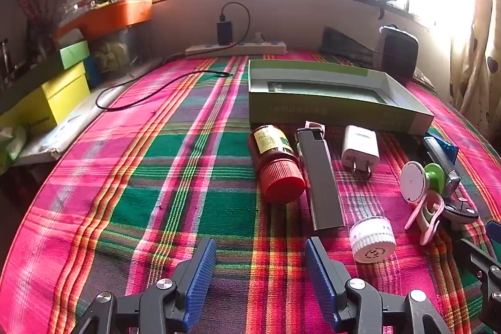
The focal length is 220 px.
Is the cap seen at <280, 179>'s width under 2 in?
Yep.
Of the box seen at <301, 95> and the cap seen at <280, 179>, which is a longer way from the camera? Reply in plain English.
The box, it's more distant.
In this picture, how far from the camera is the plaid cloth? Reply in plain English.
Its depth is about 6.7 in.
